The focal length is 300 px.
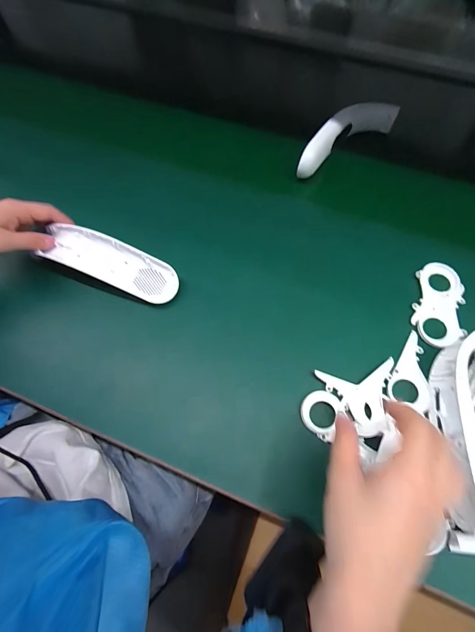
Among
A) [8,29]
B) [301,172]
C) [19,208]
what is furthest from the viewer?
[8,29]

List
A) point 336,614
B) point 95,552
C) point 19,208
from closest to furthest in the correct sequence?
point 336,614
point 95,552
point 19,208

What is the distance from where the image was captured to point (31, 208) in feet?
1.135

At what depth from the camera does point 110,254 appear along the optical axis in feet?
1.229

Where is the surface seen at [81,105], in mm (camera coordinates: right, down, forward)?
(-267, -358, 526)

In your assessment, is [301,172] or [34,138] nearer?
[301,172]

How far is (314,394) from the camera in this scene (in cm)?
31.9

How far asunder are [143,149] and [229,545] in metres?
1.218

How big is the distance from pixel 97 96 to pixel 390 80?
92.5 centimetres

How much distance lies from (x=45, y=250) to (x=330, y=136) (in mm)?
428

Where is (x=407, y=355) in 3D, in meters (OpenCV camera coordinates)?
(0.194, 0.046, 0.342)

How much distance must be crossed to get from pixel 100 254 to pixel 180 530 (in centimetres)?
39.6

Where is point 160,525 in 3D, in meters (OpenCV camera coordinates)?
(-0.105, 0.288, 0.397)

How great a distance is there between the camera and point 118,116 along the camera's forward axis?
0.537 metres

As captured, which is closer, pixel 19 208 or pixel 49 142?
pixel 19 208

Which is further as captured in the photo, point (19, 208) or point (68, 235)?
point (68, 235)

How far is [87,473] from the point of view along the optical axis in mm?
363

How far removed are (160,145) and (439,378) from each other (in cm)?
56.1

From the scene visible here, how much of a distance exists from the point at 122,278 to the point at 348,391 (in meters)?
0.297

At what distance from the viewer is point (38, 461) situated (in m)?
0.387

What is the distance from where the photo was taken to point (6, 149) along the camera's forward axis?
0.513 m

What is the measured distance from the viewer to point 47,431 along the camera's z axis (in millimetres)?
401

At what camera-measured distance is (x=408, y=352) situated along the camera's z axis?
34.4cm
